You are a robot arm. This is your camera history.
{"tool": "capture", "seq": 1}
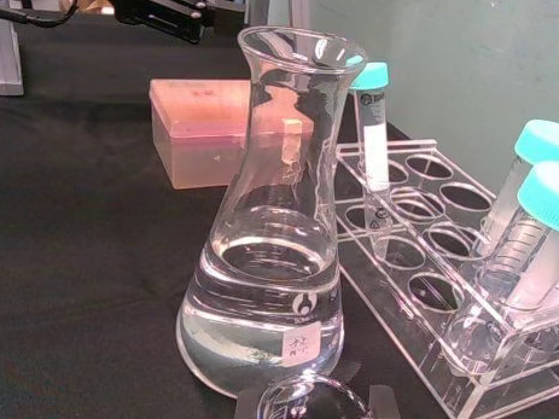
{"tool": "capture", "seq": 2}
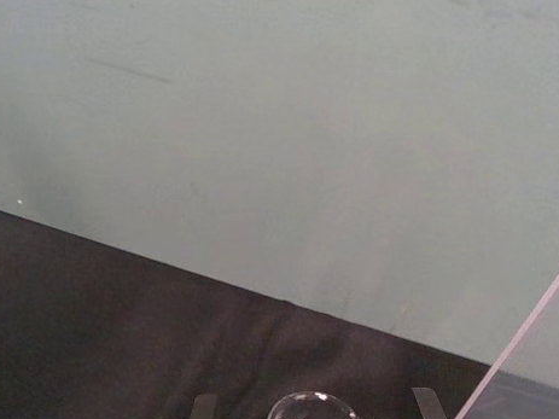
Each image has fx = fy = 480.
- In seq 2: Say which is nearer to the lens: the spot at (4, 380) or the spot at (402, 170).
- The spot at (4, 380)
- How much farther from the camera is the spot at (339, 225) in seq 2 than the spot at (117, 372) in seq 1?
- 45.3 centimetres
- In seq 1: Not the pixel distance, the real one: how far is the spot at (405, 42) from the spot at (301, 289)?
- 95.4 centimetres
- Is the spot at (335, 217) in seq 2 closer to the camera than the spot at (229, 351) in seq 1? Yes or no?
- No
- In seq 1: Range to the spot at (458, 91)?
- 90.6 centimetres
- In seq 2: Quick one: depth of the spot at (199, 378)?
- 23.4 centimetres
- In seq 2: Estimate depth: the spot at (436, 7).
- 50.4 centimetres
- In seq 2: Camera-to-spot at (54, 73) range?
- 66.4 centimetres
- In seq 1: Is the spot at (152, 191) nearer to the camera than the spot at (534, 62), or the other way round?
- The spot at (152, 191)
